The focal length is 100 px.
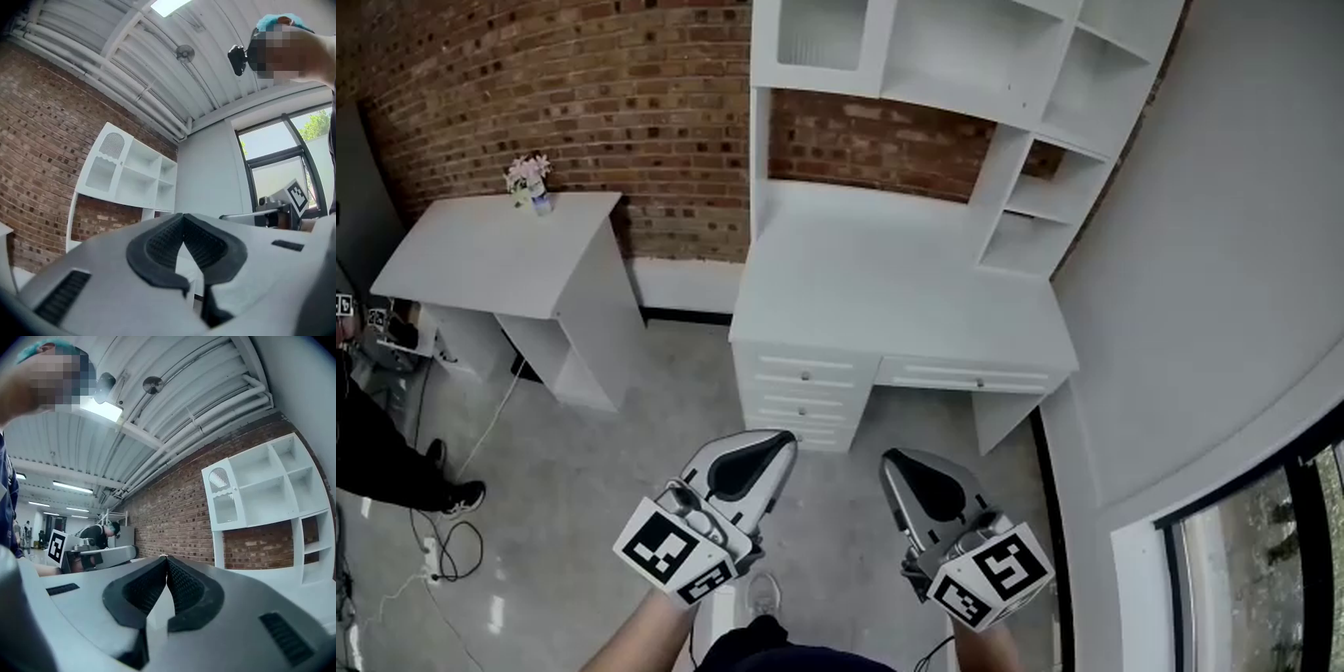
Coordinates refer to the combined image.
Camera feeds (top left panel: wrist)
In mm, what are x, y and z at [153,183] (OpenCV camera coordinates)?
(-169, 174, 1122)

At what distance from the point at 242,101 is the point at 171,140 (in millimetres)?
1463

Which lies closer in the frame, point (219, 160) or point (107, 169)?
point (107, 169)

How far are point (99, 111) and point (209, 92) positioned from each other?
1.590 metres

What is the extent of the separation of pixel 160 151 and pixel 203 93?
119.6 centimetres

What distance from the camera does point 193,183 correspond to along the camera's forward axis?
143.6cm

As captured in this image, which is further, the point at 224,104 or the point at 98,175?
the point at 224,104

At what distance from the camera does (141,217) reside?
1.177 metres

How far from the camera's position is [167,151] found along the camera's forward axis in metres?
1.811

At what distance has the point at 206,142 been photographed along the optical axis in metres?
1.537

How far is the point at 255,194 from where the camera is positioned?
0.956 metres

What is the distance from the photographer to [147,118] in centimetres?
153.8

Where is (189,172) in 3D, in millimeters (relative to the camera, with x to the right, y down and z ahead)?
(345, 70, 1582)

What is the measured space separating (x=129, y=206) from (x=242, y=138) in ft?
6.654

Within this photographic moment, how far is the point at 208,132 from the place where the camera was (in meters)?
1.600

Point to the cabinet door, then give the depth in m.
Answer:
[103,164], 0.818 m

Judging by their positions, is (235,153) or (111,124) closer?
(111,124)

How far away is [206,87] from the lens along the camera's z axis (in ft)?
3.839
